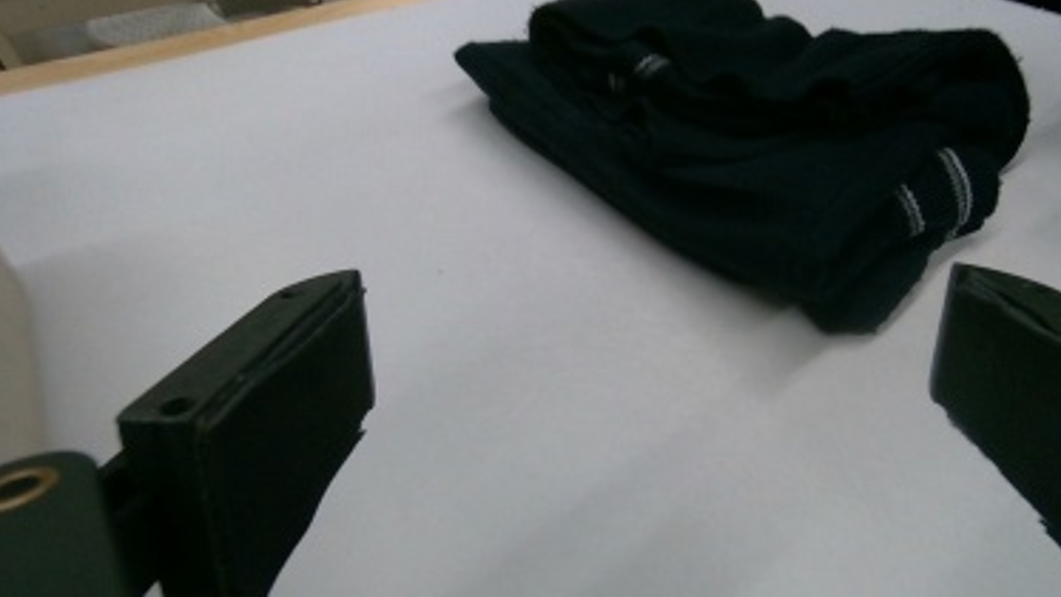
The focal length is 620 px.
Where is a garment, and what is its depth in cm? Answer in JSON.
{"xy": [780, 157], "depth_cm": 23.7}
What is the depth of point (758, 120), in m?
0.263
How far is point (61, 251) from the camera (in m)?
0.251
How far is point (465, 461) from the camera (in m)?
0.184
